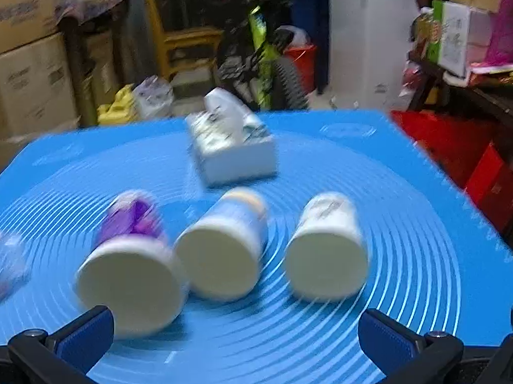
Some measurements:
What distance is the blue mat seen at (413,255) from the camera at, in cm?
Its depth is about 32.4 centimeters.
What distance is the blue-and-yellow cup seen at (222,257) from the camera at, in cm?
Its depth is about 28.1 centimeters.
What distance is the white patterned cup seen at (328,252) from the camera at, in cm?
Its depth is about 26.5 centimeters.
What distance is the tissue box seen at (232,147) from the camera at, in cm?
Its depth is about 42.5 centimeters.
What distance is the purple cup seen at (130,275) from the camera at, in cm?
Its depth is about 24.5 centimeters.
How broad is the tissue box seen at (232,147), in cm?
9.2 centimeters wide.
